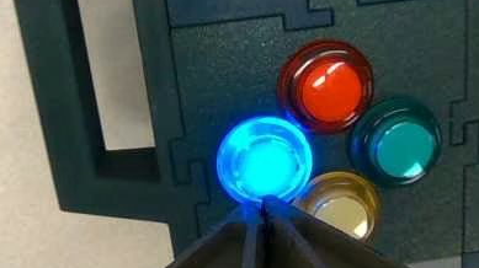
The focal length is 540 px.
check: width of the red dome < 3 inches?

Yep.

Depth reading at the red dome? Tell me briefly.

The red dome has a depth from the camera of 6.7 inches.

